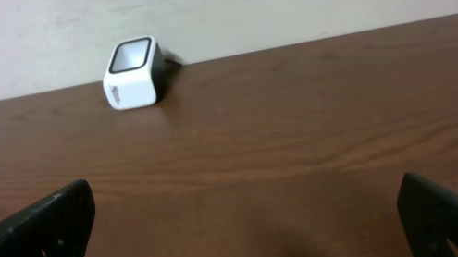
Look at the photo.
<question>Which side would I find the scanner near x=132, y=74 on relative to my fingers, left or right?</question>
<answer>left</answer>
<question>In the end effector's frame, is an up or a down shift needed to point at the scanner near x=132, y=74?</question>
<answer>down</answer>
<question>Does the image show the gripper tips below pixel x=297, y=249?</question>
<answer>no</answer>
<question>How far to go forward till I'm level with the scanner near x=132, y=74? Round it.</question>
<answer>approx. 38 centimetres</answer>
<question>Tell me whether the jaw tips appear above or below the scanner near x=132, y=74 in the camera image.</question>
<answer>below</answer>
